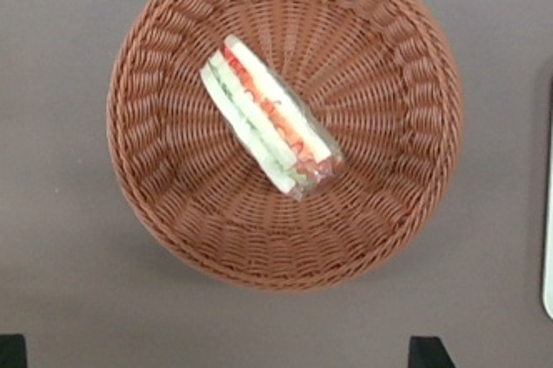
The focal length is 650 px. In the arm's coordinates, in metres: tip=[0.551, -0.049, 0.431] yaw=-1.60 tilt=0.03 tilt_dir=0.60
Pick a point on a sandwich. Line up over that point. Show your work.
Sandwich: at (267, 115)
Spot straight below the gripper: (258, 145)
Error right in the picture: about 0.006 m
Error up in the picture: about 0.022 m
Picture right, in the arm's axes = (cos(yaw), sin(yaw)) = (cos(-1.60), sin(-1.60)) = (-0.029, -1.000)
Picture up, in the arm's axes = (-sin(yaw), cos(yaw)) = (1.000, -0.029)
Move = error right * picture right + error up * picture up = 0.006 * (-0.029, -1.000) + 0.022 * (1.000, -0.029) = (0.022, -0.007) m
New position = tip + move = (0.551, -0.049) + (0.022, -0.007) = (0.573, -0.056) m
Distance to move = sqrt(0.022^2 + (-0.007)^2) = 0.023 m
Lined up before moving (within 0.02 m)? 0.023 >= 0.02, so no
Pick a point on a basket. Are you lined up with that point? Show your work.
Basket: at (167, 164)
Spot straight below the gripper: (258, 145)
Error right in the picture: about -0.086 m
Error up in the picture: about -0.031 m
Picture right, in the arm's axes = (cos(yaw), sin(yaw)) = (cos(-1.60), sin(-1.60)) = (-0.029, -1.000)
Picture up, in the arm's axes = (-sin(yaw), cos(yaw)) = (1.000, -0.029)
Move = error right * picture right + error up * picture up = -0.086 * (-0.029, -1.000) + (-0.031) * (1.000, -0.029) = (-0.029, 0.087) m
New position = tip + move = (0.551, -0.049) + (-0.029, 0.087) = (0.522, 0.038) m
Distance to move = sqrt((-0.029)^2 + 0.087^2) = 0.092 m
Lined up (within 0.02 m)? 0.092 >= 0.02, so no
